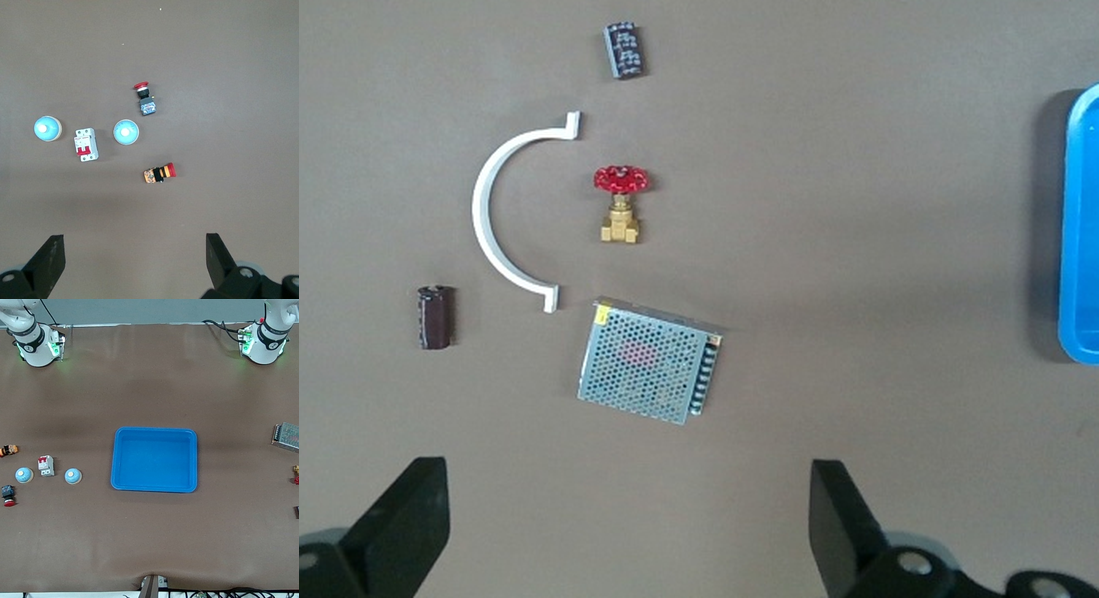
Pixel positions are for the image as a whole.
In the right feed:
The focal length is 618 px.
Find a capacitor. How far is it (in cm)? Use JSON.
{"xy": [436, 316], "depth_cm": 62.0}
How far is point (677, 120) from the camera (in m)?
0.599
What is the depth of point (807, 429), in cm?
63.8
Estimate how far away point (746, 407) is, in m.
0.639
